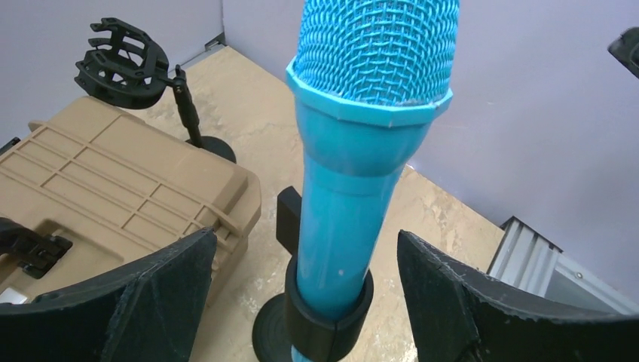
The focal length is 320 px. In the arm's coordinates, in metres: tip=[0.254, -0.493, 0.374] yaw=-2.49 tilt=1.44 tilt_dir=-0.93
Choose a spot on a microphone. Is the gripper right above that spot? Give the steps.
Microphone: pixel (369, 67)
Where the gripper would land: (307, 237)
Gap right in the picture ≈ 0.008 m
Gap up in the picture ≈ 0.006 m
Picture right, in the arm's axes = (cos(yaw), sin(yaw)) = (cos(-2.49), sin(-2.49)) = (-0.795, -0.606)
Picture up, in the arm's axes = (-sin(yaw), cos(yaw)) = (0.606, -0.795)
Move = gap right · picture right + gap up · picture up = 0.008 · (-0.795, -0.606) + 0.006 · (0.606, -0.795) = (-0.003, -0.010) m
New position = tip + move = (0.254, -0.493) + (-0.003, -0.010) = (0.251, -0.503) m
Length of the move = √((-0.003)² + (-0.010)²) = 0.010 m
Lined up (within 0.02 m)? 0.010 < 0.02, so yes
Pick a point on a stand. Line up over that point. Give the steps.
Stand: pixel (123, 67)
Where the gripper would land: (307, 237)
Gap right in the picture ≈ -0.201 m
Gap up in the picture ≈ 0.240 m
Picture right, in the arm's axes = (cos(yaw), sin(yaw)) = (cos(-2.49), sin(-2.49)) = (-0.795, -0.606)
Picture up, in the arm's axes = (-sin(yaw), cos(yaw)) = (0.606, -0.795)
Move = gap right · picture right + gap up · picture up = -0.201 · (-0.795, -0.606) + 0.240 · (0.606, -0.795) = (0.305, -0.069) m
New position = tip + move = (0.254, -0.493) + (0.305, -0.069) = (0.559, -0.562) m
Length of the move = √(0.305² + (-0.069)²) = 0.313 m
Lined up before the move (within 0.02 m)? 0.313 ≥ 0.02, so no
